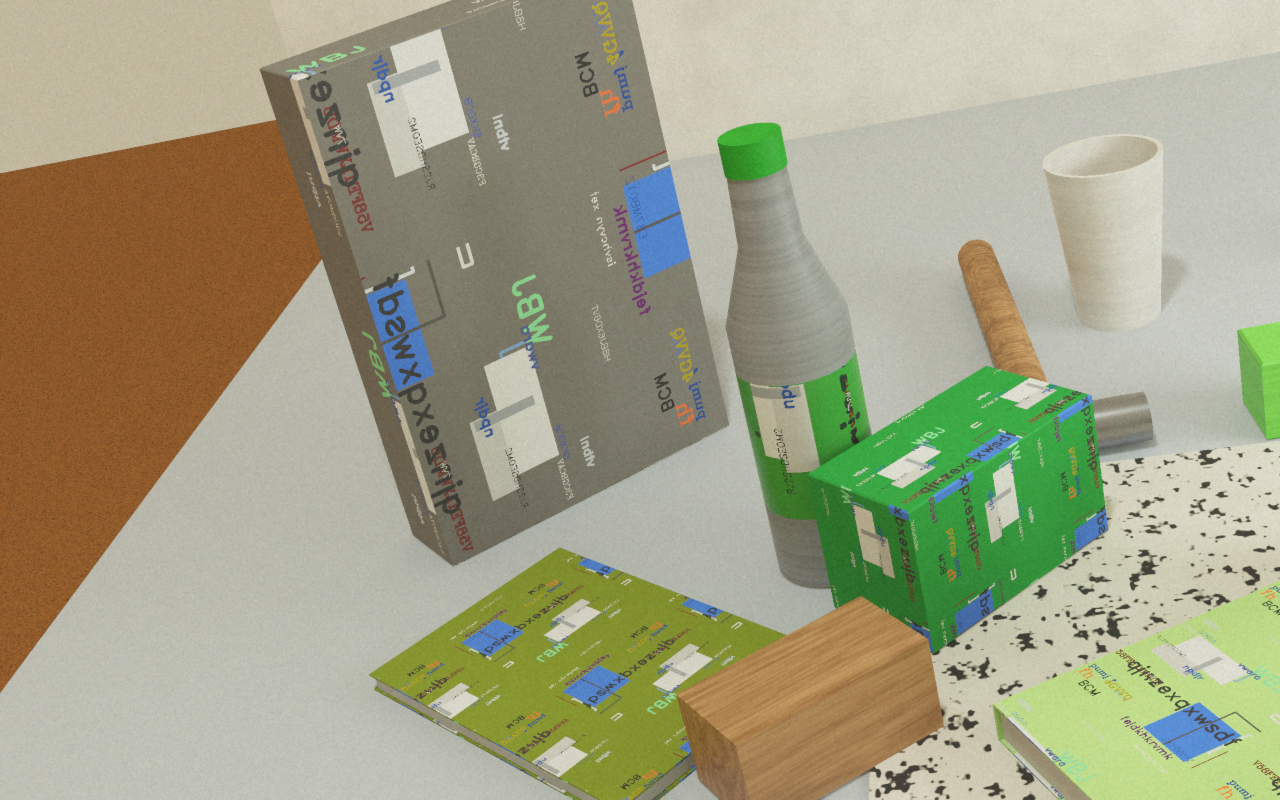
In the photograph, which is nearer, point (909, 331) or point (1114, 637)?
point (1114, 637)

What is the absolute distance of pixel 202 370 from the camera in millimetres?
3532

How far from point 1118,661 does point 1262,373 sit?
0.750 ft

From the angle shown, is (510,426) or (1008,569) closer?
(1008,569)

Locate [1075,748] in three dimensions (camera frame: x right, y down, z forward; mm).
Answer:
(173, 139, 672)

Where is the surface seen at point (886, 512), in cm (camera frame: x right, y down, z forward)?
(11.1, 5.1, 76.1)

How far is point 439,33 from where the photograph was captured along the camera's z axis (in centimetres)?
87.0

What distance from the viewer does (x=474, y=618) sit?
0.885 m

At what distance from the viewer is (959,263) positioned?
1.141 m

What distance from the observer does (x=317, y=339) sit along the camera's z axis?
133.2 centimetres

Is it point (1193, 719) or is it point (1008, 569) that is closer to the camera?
point (1193, 719)

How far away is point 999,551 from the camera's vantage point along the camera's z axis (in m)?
0.792

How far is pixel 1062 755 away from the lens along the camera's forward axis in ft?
2.198

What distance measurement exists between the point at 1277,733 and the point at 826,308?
274 mm

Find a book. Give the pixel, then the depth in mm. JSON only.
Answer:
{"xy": [574, 676], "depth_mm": 816}

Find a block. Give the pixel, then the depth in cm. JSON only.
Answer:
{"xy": [813, 707], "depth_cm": 69.3}

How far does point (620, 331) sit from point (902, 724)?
1.100ft

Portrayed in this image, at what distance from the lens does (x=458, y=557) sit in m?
0.959

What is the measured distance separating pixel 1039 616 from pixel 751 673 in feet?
0.511
